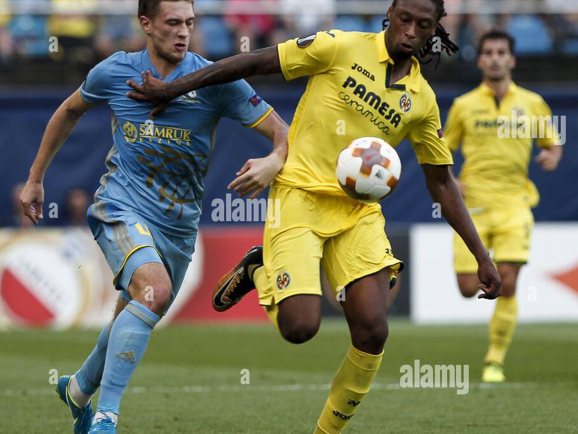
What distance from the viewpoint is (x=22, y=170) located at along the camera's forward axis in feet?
64.7

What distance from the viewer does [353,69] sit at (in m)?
6.90

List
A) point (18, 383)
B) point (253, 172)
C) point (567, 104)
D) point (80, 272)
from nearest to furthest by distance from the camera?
point (253, 172)
point (18, 383)
point (80, 272)
point (567, 104)

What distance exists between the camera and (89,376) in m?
7.28

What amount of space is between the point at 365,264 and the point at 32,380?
566 centimetres

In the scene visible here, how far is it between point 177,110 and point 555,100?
14.2 m

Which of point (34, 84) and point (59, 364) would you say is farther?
point (34, 84)

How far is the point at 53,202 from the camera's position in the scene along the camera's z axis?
1967cm

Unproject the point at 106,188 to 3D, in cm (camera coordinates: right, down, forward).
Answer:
(-97, -15, 719)

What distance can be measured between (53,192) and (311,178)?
13285 mm

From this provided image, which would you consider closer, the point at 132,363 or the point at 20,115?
the point at 132,363

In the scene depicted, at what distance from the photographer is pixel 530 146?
12.2 m

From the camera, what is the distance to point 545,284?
58.8 feet

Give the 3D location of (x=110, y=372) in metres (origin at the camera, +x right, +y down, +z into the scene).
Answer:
(-0.89, 0.77, 6.66)

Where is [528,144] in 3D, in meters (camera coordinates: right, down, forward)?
(2.14, -0.65, 12.16)

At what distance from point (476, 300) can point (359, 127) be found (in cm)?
1087

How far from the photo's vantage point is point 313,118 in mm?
7010

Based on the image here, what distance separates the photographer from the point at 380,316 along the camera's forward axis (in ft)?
21.9

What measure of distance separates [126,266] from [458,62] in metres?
13.8

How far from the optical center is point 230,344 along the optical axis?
49.3ft

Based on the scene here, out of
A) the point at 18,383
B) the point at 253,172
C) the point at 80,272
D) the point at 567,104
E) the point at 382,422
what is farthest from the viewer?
the point at 567,104

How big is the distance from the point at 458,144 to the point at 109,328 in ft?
18.9

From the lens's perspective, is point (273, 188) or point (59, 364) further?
point (59, 364)
